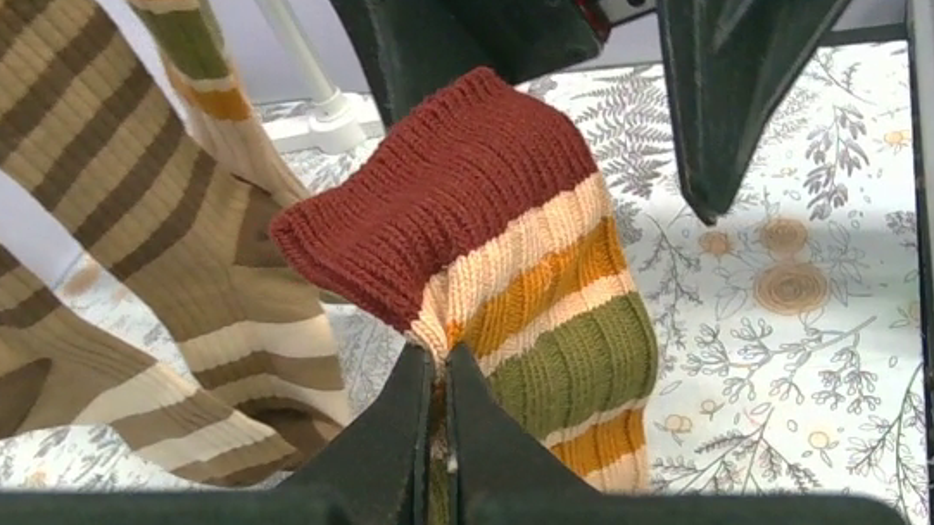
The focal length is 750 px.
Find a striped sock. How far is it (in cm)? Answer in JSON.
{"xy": [463, 235], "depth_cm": 14.6}
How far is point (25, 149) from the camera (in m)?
0.26
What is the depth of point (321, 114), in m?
0.68
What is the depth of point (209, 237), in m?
0.33
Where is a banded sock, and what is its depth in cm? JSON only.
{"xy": [11, 56], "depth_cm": 25.0}
